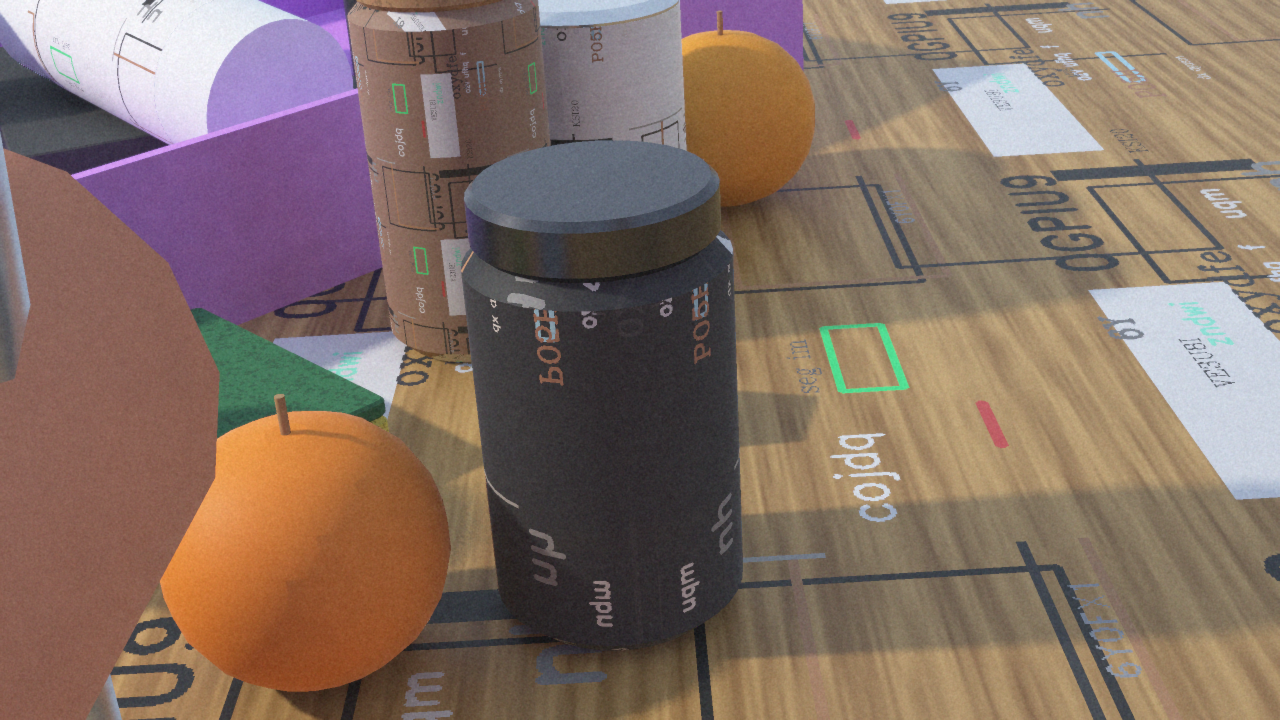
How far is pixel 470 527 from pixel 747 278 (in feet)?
0.65

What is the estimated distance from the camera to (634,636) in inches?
15.35

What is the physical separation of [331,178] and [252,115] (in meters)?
0.07

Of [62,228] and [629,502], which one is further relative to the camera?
[629,502]

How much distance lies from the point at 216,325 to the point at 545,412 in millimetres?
216

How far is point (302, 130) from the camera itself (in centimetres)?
59.7

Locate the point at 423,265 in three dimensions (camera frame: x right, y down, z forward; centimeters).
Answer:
(-7.6, -3.3, 53.7)

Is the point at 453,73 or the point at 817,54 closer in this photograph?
the point at 453,73

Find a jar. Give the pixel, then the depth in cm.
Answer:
(606, 389), 35.9 cm

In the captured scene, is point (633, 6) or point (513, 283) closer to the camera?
point (513, 283)

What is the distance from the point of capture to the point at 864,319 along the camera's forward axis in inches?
22.50

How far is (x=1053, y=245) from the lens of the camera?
2.049 feet

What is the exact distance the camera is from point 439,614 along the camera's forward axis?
418mm

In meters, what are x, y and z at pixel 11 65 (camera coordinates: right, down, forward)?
(-0.341, -0.160, 0.835)

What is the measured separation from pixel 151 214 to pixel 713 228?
0.28m

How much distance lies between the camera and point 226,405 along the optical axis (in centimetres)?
48.2

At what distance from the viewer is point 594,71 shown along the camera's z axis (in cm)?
57.0

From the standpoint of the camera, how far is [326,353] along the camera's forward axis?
1.874 feet
